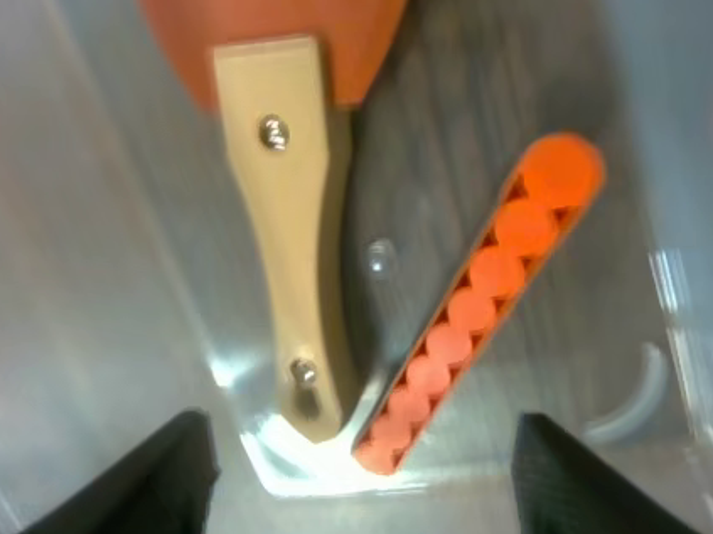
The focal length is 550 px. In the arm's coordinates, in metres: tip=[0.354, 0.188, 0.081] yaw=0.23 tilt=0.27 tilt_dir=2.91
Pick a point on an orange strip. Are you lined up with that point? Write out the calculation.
Orange strip: pixel (481, 300)
Going straight down, the gripper lands at: (425, 264)
Offset right in the picture ≈ 0.018 m
Offset up in the picture ≈ 0.000 m
Picture right, in the arm's axes = (cos(yaw), sin(yaw)) = (cos(0.23), sin(0.23)) = (0.974, 0.228)
Picture up, in the arm's axes = (-sin(yaw), cos(yaw)) = (-0.228, 0.974)
Move = offset right × picture right + offset up × picture up = 0.018 × (0.974, 0.228) + 0.000 × (-0.228, 0.974) = (0.018, 0.004) m
Target = tip + move = (0.354, 0.188) + (0.018, 0.004) = (0.372, 0.192) m
Length of the move = √(0.018² + 0.004²) = 0.018 m
Lined up (within 0.02 m)? 0.018 < 0.02, so yes
